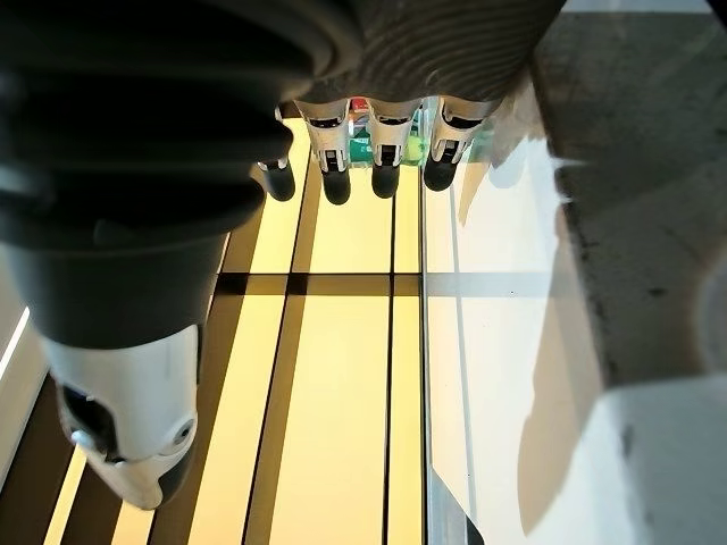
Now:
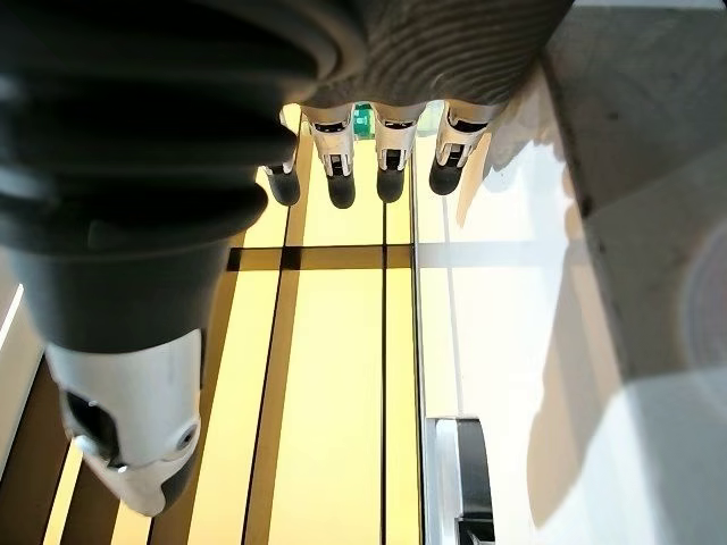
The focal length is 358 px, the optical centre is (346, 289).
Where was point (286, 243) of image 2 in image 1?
[293, 269]
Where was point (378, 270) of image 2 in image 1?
[385, 298]
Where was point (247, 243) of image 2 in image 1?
[253, 268]
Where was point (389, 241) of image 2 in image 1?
[396, 269]
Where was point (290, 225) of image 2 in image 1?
[297, 252]
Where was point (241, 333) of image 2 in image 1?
[244, 359]
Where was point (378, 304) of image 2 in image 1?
[384, 333]
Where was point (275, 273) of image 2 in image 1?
[280, 298]
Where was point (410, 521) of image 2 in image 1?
out of view
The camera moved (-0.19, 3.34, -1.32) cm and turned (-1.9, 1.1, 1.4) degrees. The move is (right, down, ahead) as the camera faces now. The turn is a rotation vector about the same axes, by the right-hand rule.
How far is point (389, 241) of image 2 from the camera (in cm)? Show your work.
Match in image 1: (396, 269)
Lens distortion: small
Corrected for the turn = (396, 269) rotated by (1.9, -1.1, -1.4) degrees = (388, 256)
Shift in y = 256 - 241 = 15 px
Pixels from centre = 256 - 289 = -33 px
Depth = (focal length * move down - pixels from centre * move ahead) / shift = (358 * 3.34 - (-33) * (-1.32)) / 15 = (1195.72 - 43.56) / 15 = 1152.16 / 15 = 76.8 cm
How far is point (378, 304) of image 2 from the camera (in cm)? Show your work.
Match in image 1: (384, 333)
Lens distortion: small
Corrected for the turn = (384, 333) rotated by (1.9, -1.1, -1.4) degrees = (378, 320)
Shift in y = 320 - 304 = 16 px
Pixels from centre = 320 - 289 = 31 px
Depth = (focal length * move down - pixels from centre * move ahead) / shift = (358 * 3.34 - 31 * (-1.32)) / 16 = (1195.72 - (-40.92)) / 16 = 1236.64 / 16 = 77.3 cm
